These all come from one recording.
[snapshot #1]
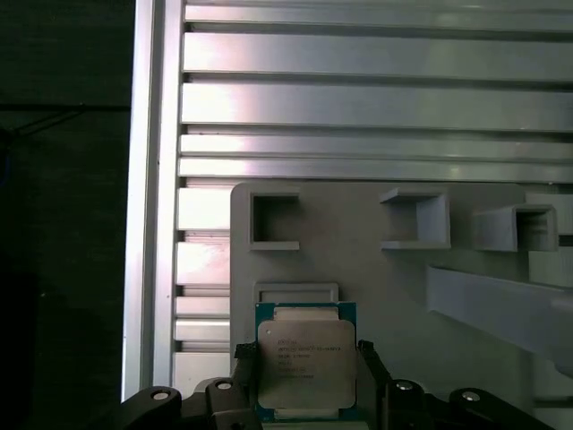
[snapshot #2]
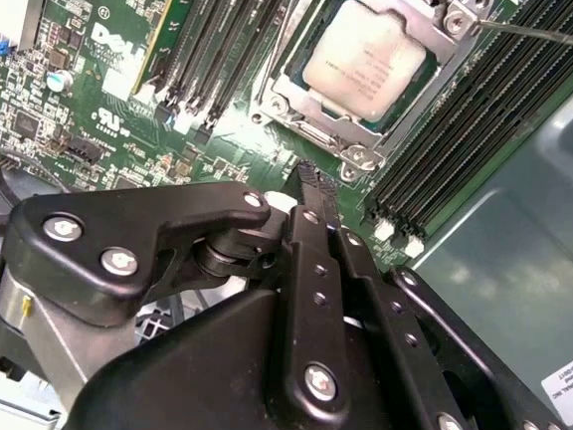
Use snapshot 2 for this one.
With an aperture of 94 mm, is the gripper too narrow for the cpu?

no

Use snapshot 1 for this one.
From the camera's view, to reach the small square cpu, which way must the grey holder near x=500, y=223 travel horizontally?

left

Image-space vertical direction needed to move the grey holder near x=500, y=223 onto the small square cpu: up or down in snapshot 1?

down

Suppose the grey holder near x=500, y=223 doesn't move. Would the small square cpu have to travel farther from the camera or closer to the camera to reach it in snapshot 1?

farther

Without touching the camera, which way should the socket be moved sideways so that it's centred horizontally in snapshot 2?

left

